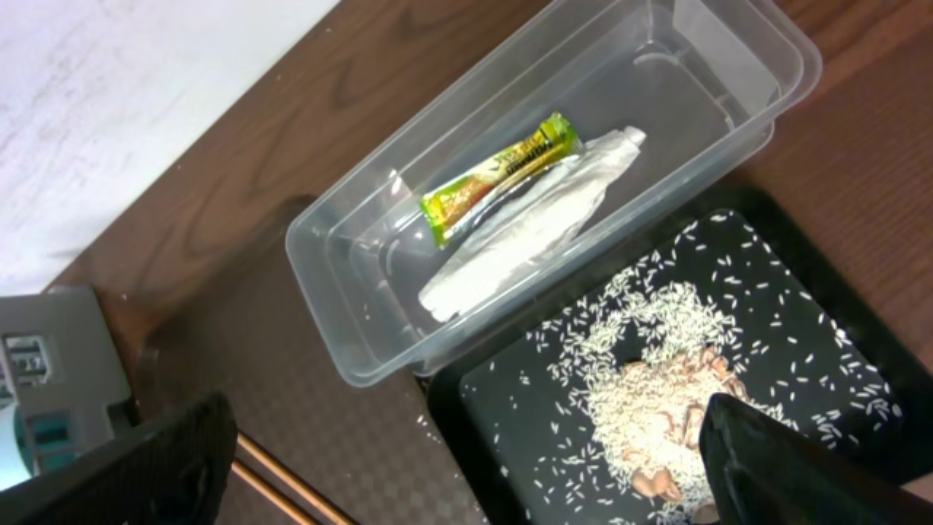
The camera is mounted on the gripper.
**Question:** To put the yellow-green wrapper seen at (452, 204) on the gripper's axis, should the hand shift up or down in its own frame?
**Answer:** To aim directly at the yellow-green wrapper seen at (452, 204), the end effector must shift, in its own frame, down.

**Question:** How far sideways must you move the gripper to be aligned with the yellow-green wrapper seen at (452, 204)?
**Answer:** Maybe 1.0 centimeters left.

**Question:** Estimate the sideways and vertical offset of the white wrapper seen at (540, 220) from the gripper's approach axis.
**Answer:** To line the gripper up with the white wrapper seen at (540, 220) in its own frame, it should move 5.5 centimeters right and 4.7 centimeters down.

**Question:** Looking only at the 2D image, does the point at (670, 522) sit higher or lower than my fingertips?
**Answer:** In the 2D image, the point at (670, 522) appears lower than the fingertips.

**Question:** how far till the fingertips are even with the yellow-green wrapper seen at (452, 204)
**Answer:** About 29.1 centimeters along the axis.

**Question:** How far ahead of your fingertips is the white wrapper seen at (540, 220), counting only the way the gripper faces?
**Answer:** The white wrapper seen at (540, 220) is 25.7 centimeters ahead.

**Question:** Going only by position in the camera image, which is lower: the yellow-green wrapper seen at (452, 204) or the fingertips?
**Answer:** In the camera image, the fingertips appear lower than the yellow-green wrapper seen at (452, 204).

